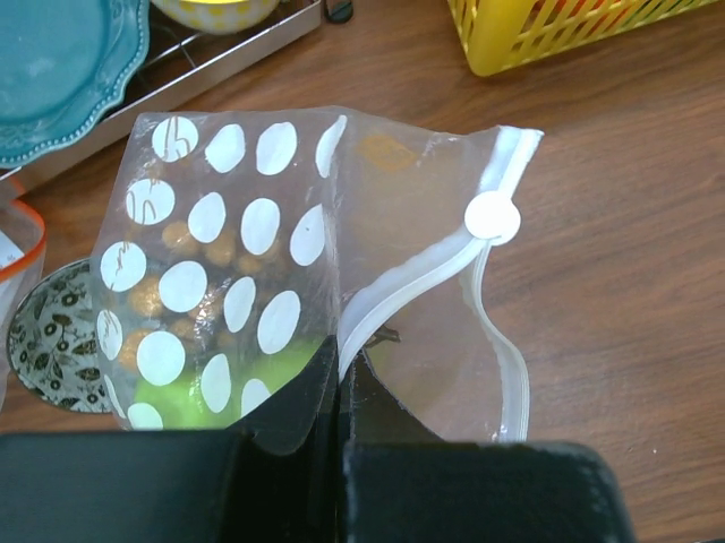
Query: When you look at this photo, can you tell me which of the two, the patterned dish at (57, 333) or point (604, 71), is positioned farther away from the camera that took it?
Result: Point (604, 71).
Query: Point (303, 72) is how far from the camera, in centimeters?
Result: 34.5 cm.
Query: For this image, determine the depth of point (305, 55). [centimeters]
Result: 34.6 cm.
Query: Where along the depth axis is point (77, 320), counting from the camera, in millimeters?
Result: 295 mm.
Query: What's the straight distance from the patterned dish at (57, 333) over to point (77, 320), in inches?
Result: 0.6 in.
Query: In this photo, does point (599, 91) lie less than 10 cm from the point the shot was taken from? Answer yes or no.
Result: No.
